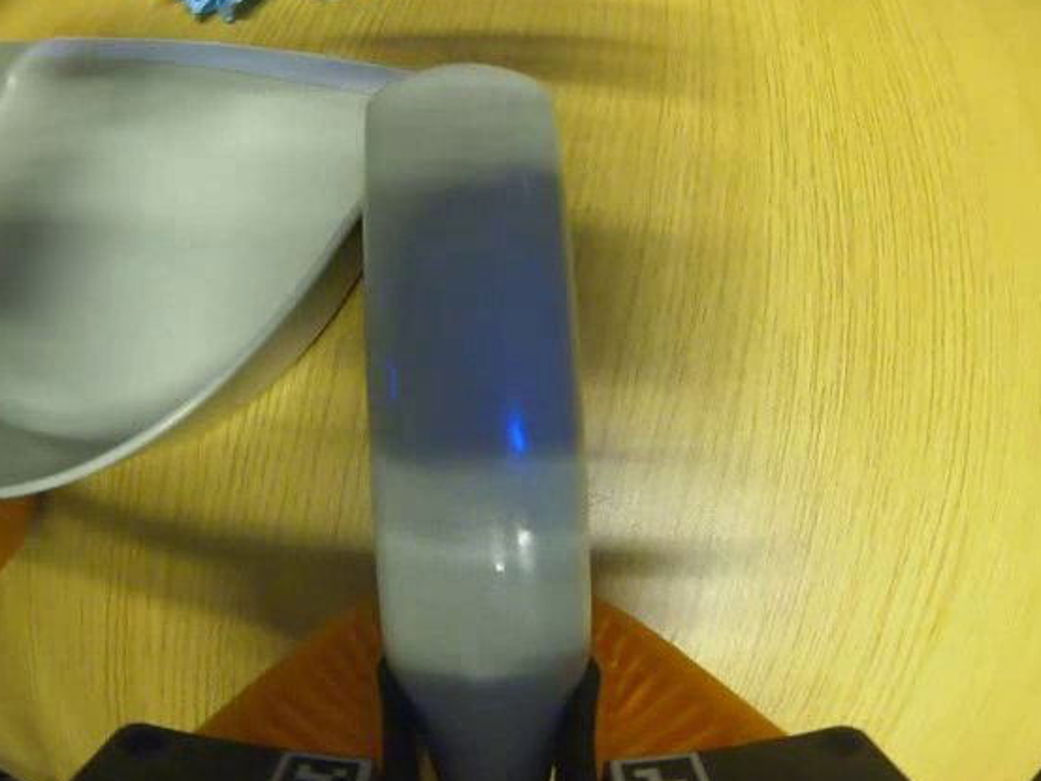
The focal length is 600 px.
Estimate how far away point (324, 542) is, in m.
0.157
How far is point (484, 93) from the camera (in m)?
0.105
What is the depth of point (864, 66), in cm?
15.8
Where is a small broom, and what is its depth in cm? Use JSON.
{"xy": [477, 392], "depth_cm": 10.0}
